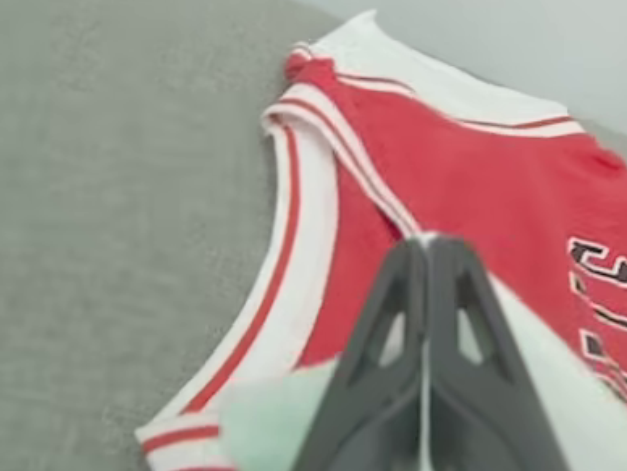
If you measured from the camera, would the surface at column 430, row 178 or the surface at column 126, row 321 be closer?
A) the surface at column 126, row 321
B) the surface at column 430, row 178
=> A
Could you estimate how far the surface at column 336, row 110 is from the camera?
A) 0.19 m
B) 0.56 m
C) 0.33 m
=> C
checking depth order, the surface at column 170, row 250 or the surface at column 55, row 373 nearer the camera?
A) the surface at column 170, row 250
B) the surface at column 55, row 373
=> B
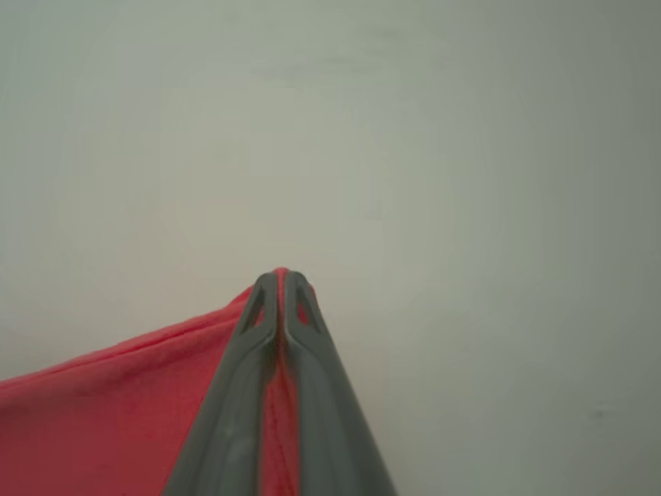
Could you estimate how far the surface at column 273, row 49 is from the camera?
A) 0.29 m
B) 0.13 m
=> A
